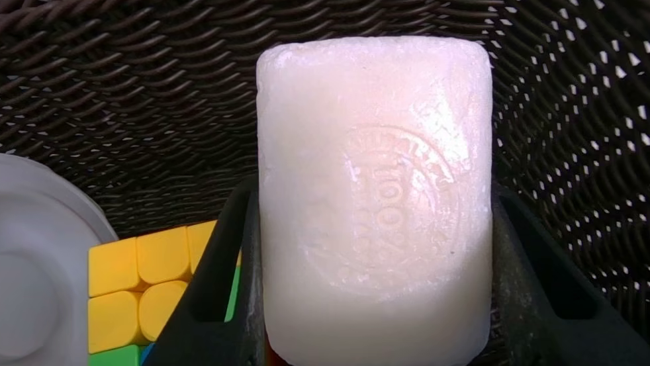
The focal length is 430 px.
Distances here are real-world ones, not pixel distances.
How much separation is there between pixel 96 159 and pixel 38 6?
7.9 centimetres

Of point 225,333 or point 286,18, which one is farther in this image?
point 286,18

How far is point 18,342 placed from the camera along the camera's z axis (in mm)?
145

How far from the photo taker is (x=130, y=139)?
206 mm

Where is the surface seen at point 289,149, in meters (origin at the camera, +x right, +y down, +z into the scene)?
(-0.009, -0.009, 0.112)

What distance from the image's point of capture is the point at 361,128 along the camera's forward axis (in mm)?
109

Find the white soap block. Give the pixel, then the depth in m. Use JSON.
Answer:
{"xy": [372, 204], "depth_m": 0.108}

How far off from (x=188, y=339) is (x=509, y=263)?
0.246ft

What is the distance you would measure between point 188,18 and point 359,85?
0.09 meters

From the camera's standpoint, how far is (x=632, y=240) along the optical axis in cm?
14.0

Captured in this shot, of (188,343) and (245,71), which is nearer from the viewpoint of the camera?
(188,343)

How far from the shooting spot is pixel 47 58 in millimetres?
165

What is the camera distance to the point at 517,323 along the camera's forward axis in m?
0.09

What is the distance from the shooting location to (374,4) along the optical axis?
0.548 feet

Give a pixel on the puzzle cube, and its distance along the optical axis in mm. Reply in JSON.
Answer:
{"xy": [134, 295], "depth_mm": 144}

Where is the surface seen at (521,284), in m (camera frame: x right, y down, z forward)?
(0.044, 0.023, 0.093)

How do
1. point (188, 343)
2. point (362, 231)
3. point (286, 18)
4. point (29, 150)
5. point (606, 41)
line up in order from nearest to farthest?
point (188, 343), point (362, 231), point (606, 41), point (286, 18), point (29, 150)

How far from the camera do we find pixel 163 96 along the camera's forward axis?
188 millimetres

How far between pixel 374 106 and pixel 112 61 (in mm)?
115
